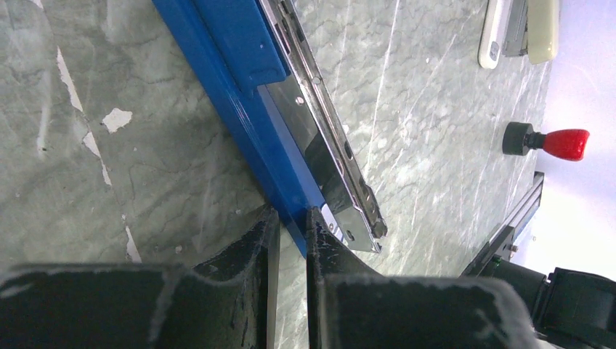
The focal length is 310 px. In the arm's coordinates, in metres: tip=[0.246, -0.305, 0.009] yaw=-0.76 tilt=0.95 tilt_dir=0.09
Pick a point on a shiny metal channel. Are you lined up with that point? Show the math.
Shiny metal channel: pixel (341, 156)
Going straight down, the gripper lands at: (280, 207)
Offset right in the picture ~ 0.006 m
Offset up in the picture ~ 0.030 m
Picture right, in the arm's axes = (cos(yaw), sin(yaw)) = (cos(-0.76), sin(-0.76)) = (0.725, -0.689)
Picture up, in the arm's axes = (-sin(yaw), cos(yaw)) = (0.689, 0.725)
Move = offset right * picture right + offset up * picture up = 0.006 * (0.725, -0.689) + 0.030 * (0.689, 0.725) = (0.025, 0.018) m
Target = tip + move = (0.246, -0.305) + (0.025, 0.018) = (0.271, -0.287) m
Distance to move = sqrt(0.025**2 + 0.018**2) = 0.031 m
Lined up (within 0.02 m)? 0.031 >= 0.02, so no
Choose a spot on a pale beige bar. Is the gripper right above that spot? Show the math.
Pale beige bar: pixel (543, 30)
Going straight down, the gripper lands at: (280, 207)
Offset right in the picture ~ 0.226 m
Offset up in the picture ~ 0.110 m
Picture right, in the arm's axes = (cos(yaw), sin(yaw)) = (cos(-0.76), sin(-0.76)) = (0.725, -0.689)
Picture up, in the arm's axes = (-sin(yaw), cos(yaw)) = (0.689, 0.725)
Move = offset right * picture right + offset up * picture up = 0.226 * (0.725, -0.689) + 0.110 * (0.689, 0.725) = (0.240, -0.076) m
Target = tip + move = (0.246, -0.305) + (0.240, -0.076) = (0.486, -0.381) m
Distance to move = sqrt(0.240**2 + (-0.076)**2) = 0.252 m
Lined up (within 0.02 m)? 0.252 >= 0.02, so no
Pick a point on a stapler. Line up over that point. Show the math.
Stapler: pixel (248, 51)
Going straight down, the gripper lands at: (280, 207)
Offset right in the picture ~ -0.032 m
Offset up in the picture ~ 0.068 m
Picture right, in the arm's axes = (cos(yaw), sin(yaw)) = (cos(-0.76), sin(-0.76)) = (0.725, -0.689)
Picture up, in the arm's axes = (-sin(yaw), cos(yaw)) = (0.689, 0.725)
Move = offset right * picture right + offset up * picture up = -0.032 * (0.725, -0.689) + 0.068 * (0.689, 0.725) = (0.024, 0.071) m
Target = tip + move = (0.246, -0.305) + (0.024, 0.071) = (0.270, -0.234) m
Distance to move = sqrt(0.024**2 + 0.071**2) = 0.075 m
Lined up to begin with (within 0.02 m)? 0.075 >= 0.02, so no
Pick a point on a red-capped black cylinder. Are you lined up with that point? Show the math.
Red-capped black cylinder: pixel (547, 142)
Going straight down, the gripper lands at: (280, 207)
Offset right in the picture ~ 0.352 m
Offset up in the picture ~ 0.009 m
Picture right, in the arm's axes = (cos(yaw), sin(yaw)) = (cos(-0.76), sin(-0.76)) = (0.725, -0.689)
Picture up, in the arm's axes = (-sin(yaw), cos(yaw)) = (0.689, 0.725)
Move = offset right * picture right + offset up * picture up = 0.352 * (0.725, -0.689) + 0.009 * (0.689, 0.725) = (0.261, -0.236) m
Target = tip + move = (0.246, -0.305) + (0.261, -0.236) = (0.507, -0.541) m
Distance to move = sqrt(0.261**2 + (-0.236)**2) = 0.352 m
Lined up (within 0.02 m)? 0.352 >= 0.02, so no
